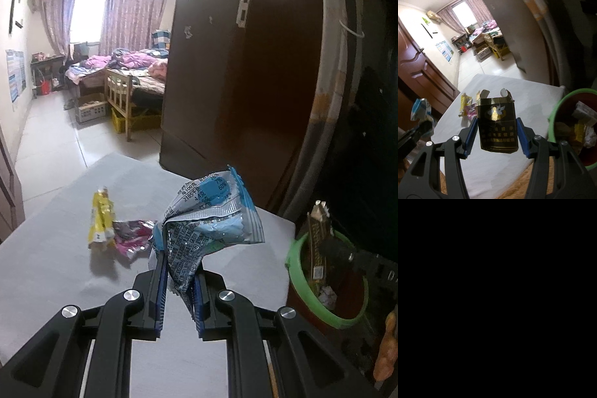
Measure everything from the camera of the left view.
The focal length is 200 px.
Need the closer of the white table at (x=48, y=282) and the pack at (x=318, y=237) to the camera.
The pack
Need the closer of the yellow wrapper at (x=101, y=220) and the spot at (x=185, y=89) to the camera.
The yellow wrapper at (x=101, y=220)
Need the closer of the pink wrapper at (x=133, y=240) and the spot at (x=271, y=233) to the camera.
The pink wrapper at (x=133, y=240)
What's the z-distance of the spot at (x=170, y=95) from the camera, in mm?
985 mm
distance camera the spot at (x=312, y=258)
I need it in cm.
18.0 cm
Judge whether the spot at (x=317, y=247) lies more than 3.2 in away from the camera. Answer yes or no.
Yes
